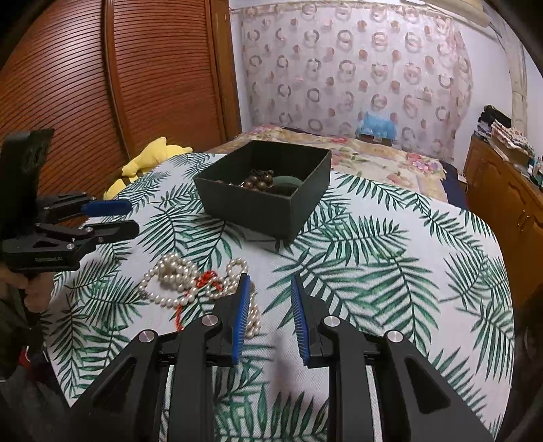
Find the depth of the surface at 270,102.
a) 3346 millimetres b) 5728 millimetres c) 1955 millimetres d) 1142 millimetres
c

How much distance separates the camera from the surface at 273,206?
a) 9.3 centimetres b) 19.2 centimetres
b

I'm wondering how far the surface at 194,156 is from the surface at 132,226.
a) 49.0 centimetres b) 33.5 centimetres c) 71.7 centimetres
b

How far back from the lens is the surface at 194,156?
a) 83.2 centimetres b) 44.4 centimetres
b

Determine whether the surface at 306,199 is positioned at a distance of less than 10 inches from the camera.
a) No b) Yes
b

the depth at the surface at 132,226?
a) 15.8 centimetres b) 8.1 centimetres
a

